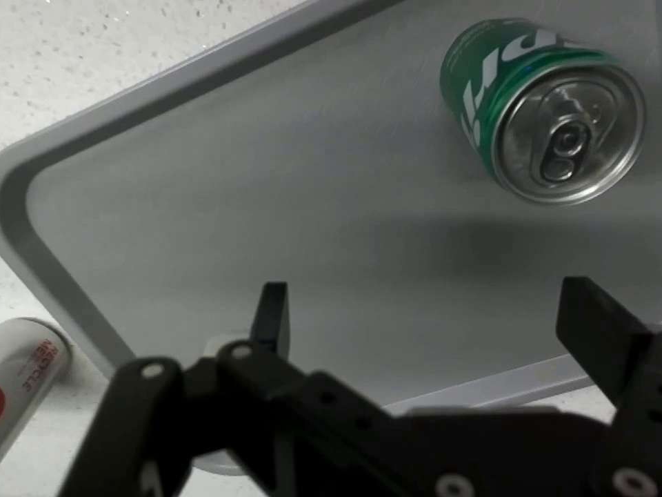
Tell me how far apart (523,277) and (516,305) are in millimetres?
23

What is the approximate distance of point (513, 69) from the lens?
18.0 cm

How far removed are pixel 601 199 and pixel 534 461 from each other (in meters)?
0.265

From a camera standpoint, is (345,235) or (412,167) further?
(345,235)

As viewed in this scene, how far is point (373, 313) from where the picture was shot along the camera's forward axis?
0.351 meters

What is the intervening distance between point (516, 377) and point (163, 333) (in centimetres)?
26.1

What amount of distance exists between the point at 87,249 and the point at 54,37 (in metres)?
0.130

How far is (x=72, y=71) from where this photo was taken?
0.275m

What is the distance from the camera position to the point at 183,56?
27.0 cm

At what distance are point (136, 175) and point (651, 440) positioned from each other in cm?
28.9

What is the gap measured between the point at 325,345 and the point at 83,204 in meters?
0.187

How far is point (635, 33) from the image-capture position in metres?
0.256

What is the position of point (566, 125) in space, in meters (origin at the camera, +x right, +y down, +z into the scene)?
(0.083, -0.043, 0.176)

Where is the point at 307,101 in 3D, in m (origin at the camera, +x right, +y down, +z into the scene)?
(-0.013, -0.081, 0.278)

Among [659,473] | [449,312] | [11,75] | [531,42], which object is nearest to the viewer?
[659,473]

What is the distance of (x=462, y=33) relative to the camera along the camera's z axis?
254mm

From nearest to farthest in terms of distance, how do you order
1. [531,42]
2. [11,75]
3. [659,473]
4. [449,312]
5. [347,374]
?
1. [659,473]
2. [531,42]
3. [11,75]
4. [449,312]
5. [347,374]

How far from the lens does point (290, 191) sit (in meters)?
0.305

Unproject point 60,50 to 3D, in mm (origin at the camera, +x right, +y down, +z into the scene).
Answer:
(-146, -107, 269)

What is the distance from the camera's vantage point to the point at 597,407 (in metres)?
0.394

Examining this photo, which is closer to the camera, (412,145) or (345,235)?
(412,145)

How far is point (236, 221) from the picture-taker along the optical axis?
12.46 inches

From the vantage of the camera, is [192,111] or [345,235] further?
[345,235]
